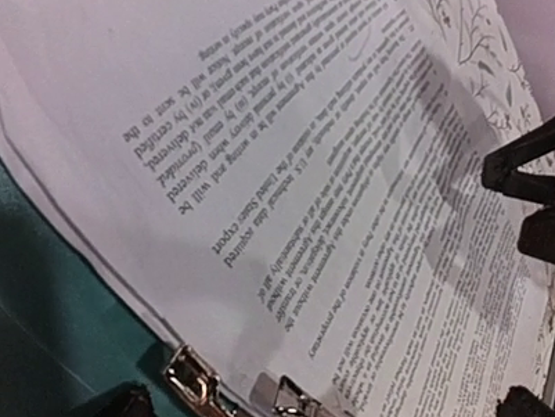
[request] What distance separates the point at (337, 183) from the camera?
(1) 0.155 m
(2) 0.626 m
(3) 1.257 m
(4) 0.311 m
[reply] (1) 0.155 m
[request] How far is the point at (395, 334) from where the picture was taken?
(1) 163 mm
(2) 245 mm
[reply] (1) 163 mm
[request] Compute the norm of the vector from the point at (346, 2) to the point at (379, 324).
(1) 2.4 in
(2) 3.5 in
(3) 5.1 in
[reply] (3) 5.1 in
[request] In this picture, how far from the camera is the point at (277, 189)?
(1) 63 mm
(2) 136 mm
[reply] (2) 136 mm
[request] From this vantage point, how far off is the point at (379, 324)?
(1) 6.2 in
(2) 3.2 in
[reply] (1) 6.2 in
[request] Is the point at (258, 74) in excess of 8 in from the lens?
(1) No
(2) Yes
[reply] (1) No
